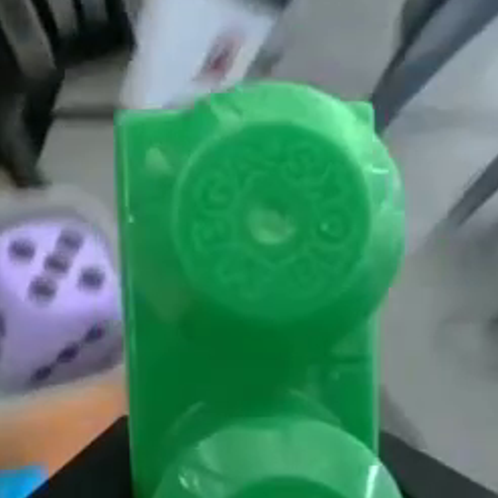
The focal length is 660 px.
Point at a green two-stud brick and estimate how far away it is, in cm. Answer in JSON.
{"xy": [262, 369], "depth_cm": 7.9}
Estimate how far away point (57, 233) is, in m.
0.417
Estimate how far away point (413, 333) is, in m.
1.937
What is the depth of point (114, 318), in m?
0.406
